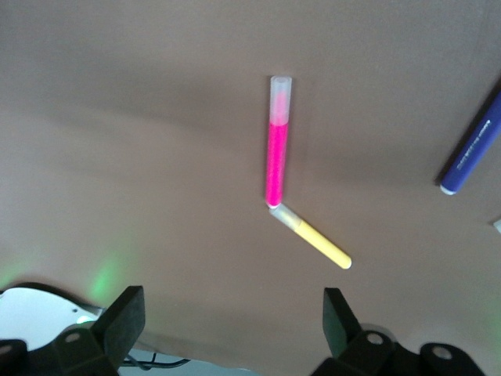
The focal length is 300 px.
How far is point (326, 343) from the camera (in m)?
0.546
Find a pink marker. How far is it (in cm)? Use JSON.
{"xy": [280, 82], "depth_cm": 22.6}
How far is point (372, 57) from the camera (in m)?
0.211
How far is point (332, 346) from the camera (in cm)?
13.2
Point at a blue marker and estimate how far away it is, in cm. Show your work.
Position in the image: (488, 129)
Edge pixels: (468, 140), (485, 151)
Size in pixels = √((485 − 468)² + (151 − 140)²) = 20 px
Real size ≈ 1.6 cm
Depth = focal length × real size / size in pixels = 300 × 1.6 / 20 = 24.0 cm
